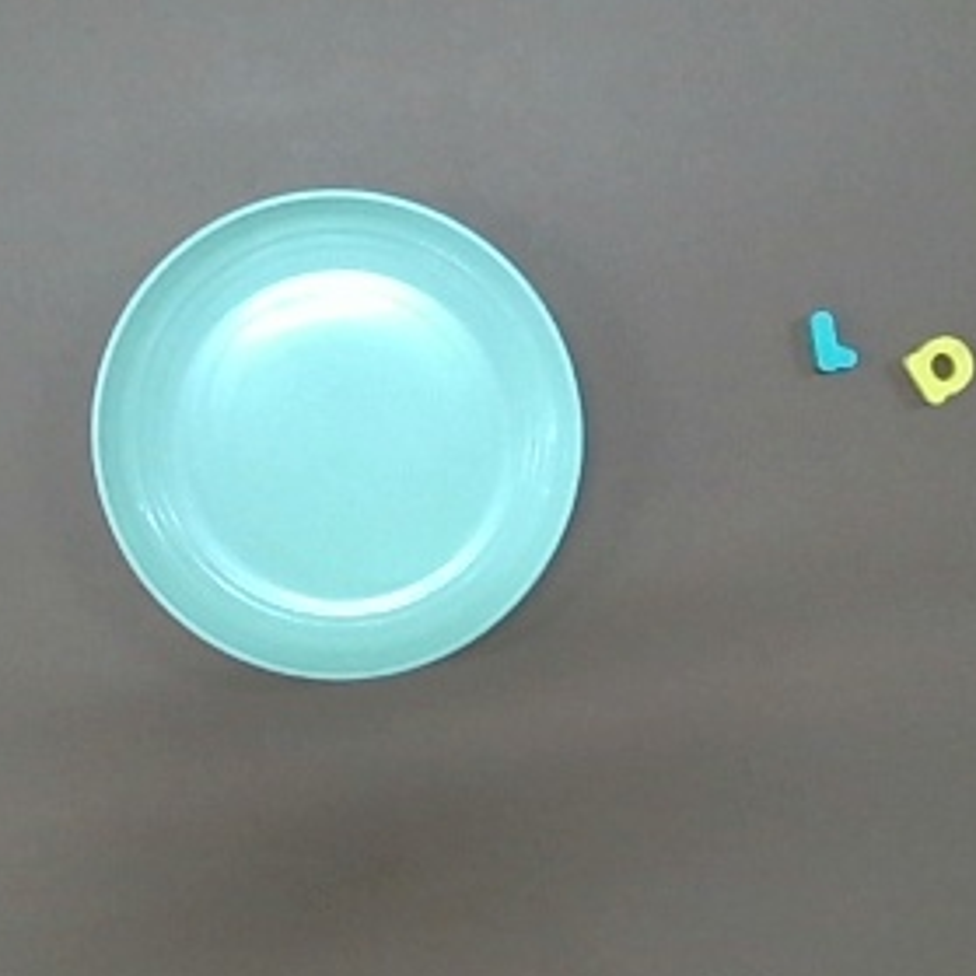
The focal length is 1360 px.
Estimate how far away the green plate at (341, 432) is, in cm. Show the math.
Actual size ~ 19.6 cm
Opposite edges: (339, 190), (339, 676)
Apparent size = 676 - 190 = 486 px
Distance = focal length * actual size / apparent size = 1360 * 19.6 / 486 = 54.8 cm
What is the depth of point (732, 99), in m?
0.554
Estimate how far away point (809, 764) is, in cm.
58.9
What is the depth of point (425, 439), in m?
0.564
